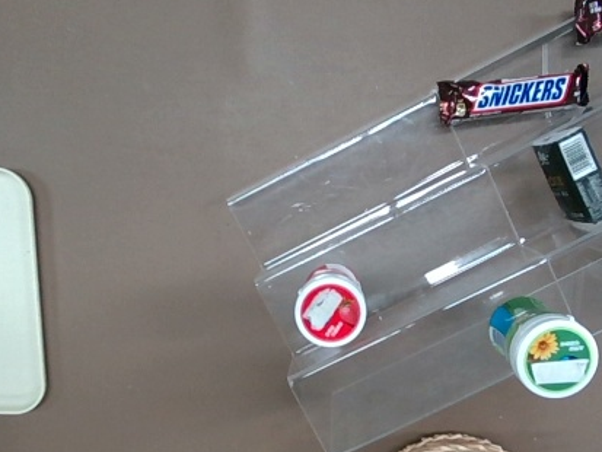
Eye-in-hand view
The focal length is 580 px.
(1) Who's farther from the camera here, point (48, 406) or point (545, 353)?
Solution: Point (48, 406)
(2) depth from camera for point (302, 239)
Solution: Approximately 22.6 in
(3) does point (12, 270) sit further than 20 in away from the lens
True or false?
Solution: True
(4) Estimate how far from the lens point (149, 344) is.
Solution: Approximately 23.8 in
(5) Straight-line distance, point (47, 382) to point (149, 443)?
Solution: Approximately 4.9 in
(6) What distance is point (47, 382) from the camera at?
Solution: Approximately 24.3 in
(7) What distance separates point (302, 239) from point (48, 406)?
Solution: Approximately 12.8 in
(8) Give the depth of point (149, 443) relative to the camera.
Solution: Approximately 24.2 in
